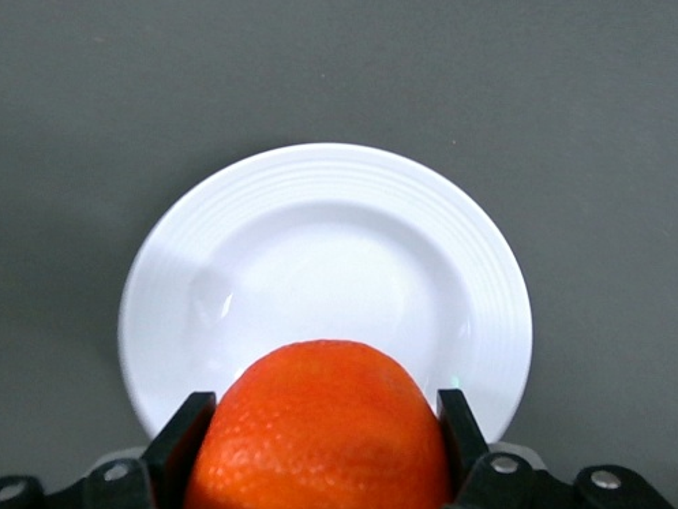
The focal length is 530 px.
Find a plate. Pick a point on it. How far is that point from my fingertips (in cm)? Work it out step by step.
Where the fingertips would meet: pixel (328, 435), depth ≈ 16.4 cm
Plate: pixel (310, 242), depth ≈ 28.6 cm
Ahead = object depth − fingertip depth = 28.6 − 16.4 = 12.2 cm
Right of the fingertips ≈ -1.7 cm
Down from the fingertips ≈ -5.8 cm
Straight-line distance = √(ahead² + right² + down²) = √(12.2² + (-1.7)² + (-5.8)²) = 13.6 cm
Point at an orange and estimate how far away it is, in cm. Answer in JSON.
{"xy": [322, 461], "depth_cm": 10.9}
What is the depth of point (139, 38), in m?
0.274
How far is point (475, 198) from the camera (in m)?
0.297
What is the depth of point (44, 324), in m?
0.306
